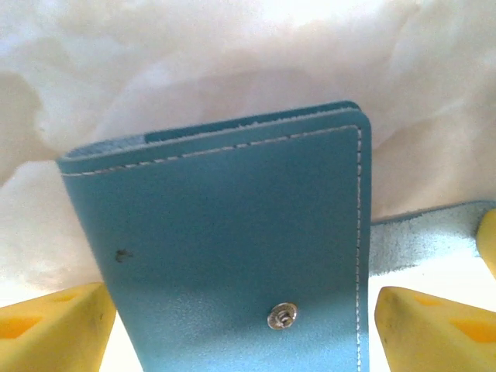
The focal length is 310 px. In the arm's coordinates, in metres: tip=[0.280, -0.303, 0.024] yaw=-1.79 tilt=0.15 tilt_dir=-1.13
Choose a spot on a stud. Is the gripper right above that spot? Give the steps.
Stud: at (281, 317)
Going straight down, the gripper lands at: (245, 299)
Offset right in the picture ~ 0.008 m
Offset up in the picture ~ 0.004 m
Picture right, in the arm's axes = (cos(yaw), sin(yaw)) = (cos(-1.79), sin(-1.79)) = (-0.217, -0.976)
Picture up, in the arm's axes = (-sin(yaw), cos(yaw)) = (0.976, -0.217)
Move = offset right * picture right + offset up * picture up = 0.008 * (-0.217, -0.976) + 0.004 * (0.976, -0.217) = (0.002, -0.009) m
New position = tip + move = (0.280, -0.303) + (0.002, -0.009) = (0.282, -0.312) m
Distance to move = sqrt(0.002**2 + (-0.009)**2) = 0.009 m
Lined up (within 0.02 m)? 0.009 < 0.02, so yes
